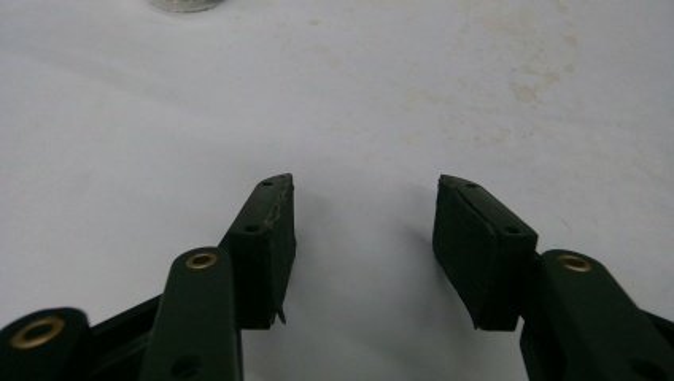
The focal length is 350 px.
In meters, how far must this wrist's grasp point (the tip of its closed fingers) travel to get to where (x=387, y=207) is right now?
0.011

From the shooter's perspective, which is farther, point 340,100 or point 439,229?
point 340,100

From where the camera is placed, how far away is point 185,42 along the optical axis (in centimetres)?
15.9

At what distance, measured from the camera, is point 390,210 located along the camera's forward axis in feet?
0.391

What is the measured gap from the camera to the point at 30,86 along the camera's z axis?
0.467 feet

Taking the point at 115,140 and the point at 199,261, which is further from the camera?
the point at 115,140

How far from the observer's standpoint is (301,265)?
0.357 ft

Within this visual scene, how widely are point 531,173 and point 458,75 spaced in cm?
5.5

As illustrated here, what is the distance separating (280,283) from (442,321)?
53mm

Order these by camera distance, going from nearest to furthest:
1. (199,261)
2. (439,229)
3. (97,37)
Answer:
(199,261), (439,229), (97,37)

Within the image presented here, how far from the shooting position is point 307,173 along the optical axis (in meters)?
0.126

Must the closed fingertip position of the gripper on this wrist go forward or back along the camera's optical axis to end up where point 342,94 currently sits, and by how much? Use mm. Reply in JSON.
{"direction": "forward", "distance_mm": 33}

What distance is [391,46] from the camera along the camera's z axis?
16.2 centimetres

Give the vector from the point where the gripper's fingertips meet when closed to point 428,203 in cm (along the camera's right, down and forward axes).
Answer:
(2.3, -0.2, 0.8)

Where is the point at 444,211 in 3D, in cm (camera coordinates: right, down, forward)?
(2.8, 0.6, 9.1)

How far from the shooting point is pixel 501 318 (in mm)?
73

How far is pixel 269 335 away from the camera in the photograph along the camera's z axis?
98 mm

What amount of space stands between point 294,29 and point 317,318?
0.437 feet

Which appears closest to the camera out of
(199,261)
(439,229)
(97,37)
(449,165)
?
(199,261)

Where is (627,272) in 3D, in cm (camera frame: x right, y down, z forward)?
(9.3, 2.6, 11.0)

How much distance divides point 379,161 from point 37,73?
0.149 metres

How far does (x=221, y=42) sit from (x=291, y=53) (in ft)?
0.111

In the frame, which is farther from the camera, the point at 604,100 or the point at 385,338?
the point at 604,100

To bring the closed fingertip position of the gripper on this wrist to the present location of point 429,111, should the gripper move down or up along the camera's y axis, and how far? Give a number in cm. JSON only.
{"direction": "up", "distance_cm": 3.9}

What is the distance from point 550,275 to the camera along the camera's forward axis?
62mm

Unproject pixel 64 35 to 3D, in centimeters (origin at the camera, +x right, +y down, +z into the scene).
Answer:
(-12.6, -7.1, 15.8)

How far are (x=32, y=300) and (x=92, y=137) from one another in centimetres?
6.1
